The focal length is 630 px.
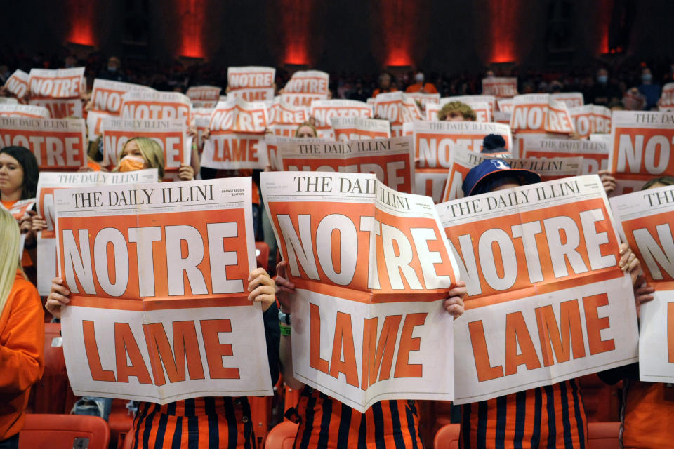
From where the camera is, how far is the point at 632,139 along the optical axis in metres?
3.60

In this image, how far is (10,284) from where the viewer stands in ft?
7.22

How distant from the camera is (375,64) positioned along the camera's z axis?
22.8 m

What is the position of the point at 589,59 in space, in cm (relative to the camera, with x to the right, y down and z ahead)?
(901, -590, 2236)

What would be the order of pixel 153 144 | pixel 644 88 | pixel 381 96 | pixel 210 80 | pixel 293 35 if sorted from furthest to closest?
1. pixel 293 35
2. pixel 210 80
3. pixel 644 88
4. pixel 381 96
5. pixel 153 144

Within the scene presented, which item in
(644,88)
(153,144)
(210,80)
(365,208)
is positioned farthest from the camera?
(210,80)

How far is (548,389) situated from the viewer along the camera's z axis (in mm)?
2076

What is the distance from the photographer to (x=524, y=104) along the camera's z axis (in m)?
5.89

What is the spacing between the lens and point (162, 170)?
13.7 ft

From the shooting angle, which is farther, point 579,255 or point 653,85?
point 653,85

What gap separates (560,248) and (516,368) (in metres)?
0.42

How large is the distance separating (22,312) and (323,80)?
24.4 feet

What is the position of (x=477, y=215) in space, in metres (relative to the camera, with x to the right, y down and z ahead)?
(0.46, -0.03, 2.04)

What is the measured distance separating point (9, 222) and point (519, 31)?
2287 centimetres

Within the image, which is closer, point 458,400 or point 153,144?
point 458,400

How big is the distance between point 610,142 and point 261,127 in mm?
2849

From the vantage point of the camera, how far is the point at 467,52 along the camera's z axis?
902 inches

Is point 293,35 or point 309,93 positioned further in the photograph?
point 293,35

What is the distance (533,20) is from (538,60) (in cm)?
142

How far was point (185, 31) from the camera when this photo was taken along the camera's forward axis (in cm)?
2209

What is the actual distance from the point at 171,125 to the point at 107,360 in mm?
3172

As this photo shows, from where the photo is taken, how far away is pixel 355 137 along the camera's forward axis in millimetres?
4828

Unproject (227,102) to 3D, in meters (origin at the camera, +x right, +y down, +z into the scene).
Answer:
(-0.97, -1.08, 5.54)
